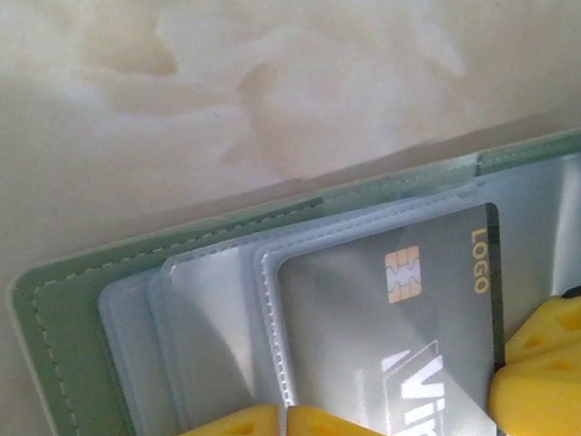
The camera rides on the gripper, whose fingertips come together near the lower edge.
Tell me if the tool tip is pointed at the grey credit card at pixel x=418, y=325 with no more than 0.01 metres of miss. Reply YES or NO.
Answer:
NO
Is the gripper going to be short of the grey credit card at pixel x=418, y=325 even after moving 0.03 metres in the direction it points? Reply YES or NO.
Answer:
NO
